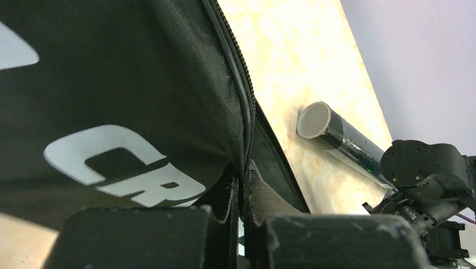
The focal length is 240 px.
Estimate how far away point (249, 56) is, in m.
0.386
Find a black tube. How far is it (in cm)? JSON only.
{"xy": [323, 127], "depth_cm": 39.6}
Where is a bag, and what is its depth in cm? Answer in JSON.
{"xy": [131, 113], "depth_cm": 13.3}
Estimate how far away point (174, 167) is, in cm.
16.3
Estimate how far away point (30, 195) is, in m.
0.166
